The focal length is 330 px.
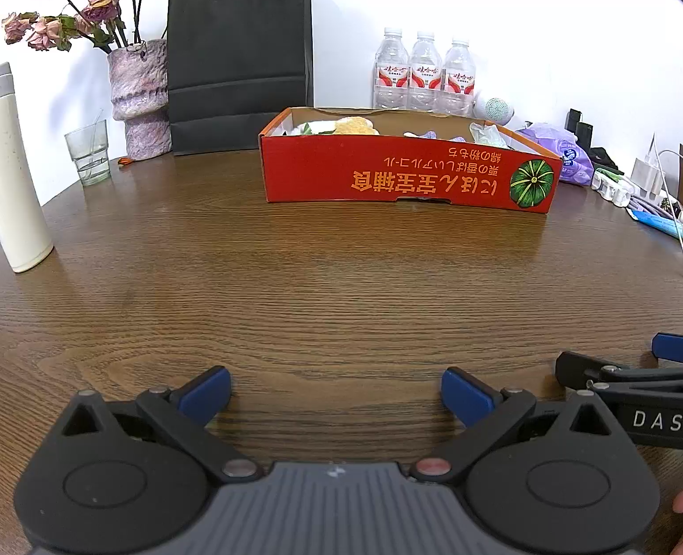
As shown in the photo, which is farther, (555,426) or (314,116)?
(314,116)

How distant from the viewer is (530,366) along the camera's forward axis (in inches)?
6.23

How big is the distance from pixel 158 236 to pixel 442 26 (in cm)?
60.5

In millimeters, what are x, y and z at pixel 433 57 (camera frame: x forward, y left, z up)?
(483, -166, 397)

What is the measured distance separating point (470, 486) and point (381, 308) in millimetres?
150

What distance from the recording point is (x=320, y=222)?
0.943 feet

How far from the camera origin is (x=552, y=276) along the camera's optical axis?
23.0 cm

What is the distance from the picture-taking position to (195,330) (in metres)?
0.180

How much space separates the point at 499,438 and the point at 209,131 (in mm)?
587

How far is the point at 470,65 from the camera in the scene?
48.0 cm

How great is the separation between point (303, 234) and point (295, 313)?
95mm

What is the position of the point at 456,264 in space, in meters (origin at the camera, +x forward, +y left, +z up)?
(0.237, -0.086, 0.010)

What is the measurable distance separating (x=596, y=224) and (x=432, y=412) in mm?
364

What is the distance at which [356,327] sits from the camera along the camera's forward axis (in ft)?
0.606

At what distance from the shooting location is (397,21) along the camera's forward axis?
47.5cm

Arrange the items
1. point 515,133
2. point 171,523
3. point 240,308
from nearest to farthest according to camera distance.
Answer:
point 171,523 → point 240,308 → point 515,133

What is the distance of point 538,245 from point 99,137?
655 millimetres

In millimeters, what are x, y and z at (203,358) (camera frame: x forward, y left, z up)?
(163, 74, -43)

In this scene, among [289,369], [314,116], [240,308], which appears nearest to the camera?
[289,369]

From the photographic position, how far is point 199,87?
17.95 inches

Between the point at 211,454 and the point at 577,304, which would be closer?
the point at 211,454

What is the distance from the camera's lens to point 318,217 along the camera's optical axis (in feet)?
0.970

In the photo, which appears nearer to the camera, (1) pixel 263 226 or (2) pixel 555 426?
(2) pixel 555 426
